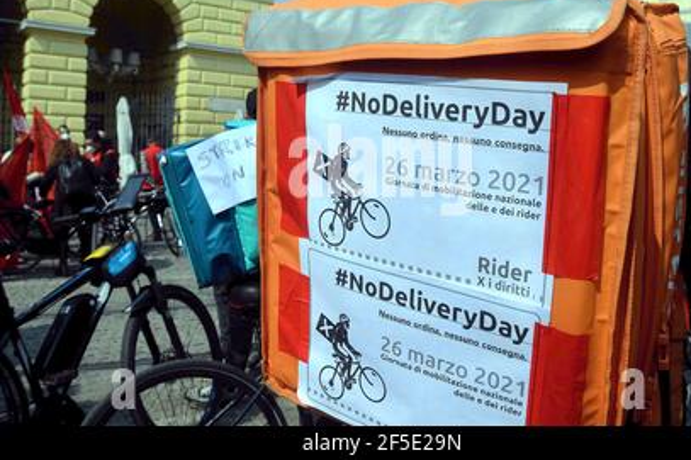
Could you estimate how far the bicycle wheel near (191, 399) is from the camera in m? Digits only.
4.35
Tell me if the point at (457, 316) is nearer to the camera than 6 m.
Yes
What's the spatial distance between the point at (567, 348) and the bicycle wheel near (191, 399) in m? Digits only.
1.98
Give the 3D distance separating the point at (518, 252) and the point at (505, 342). Report lengths in m. Digits only.
0.24
